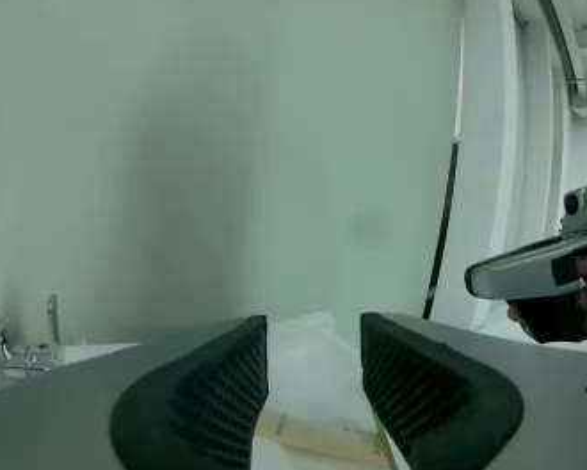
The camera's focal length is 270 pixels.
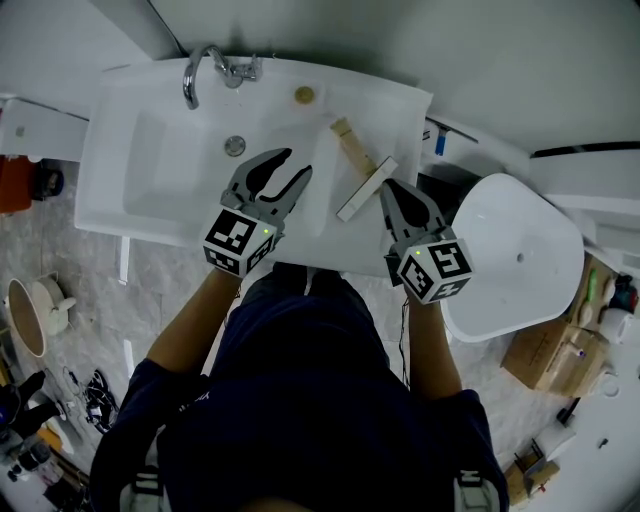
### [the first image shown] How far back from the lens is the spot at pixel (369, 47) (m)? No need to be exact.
0.61m

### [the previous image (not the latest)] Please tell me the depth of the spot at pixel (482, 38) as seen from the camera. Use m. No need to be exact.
0.84m

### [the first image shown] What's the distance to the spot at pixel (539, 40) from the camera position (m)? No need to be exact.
1.22m

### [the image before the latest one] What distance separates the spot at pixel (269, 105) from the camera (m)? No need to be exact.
0.51m

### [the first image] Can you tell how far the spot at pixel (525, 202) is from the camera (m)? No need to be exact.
1.50m

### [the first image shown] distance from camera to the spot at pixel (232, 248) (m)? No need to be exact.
0.54m

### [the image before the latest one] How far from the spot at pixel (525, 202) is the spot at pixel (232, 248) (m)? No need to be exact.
2.01m

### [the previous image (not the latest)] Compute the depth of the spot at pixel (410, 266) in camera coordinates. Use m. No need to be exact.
0.92m

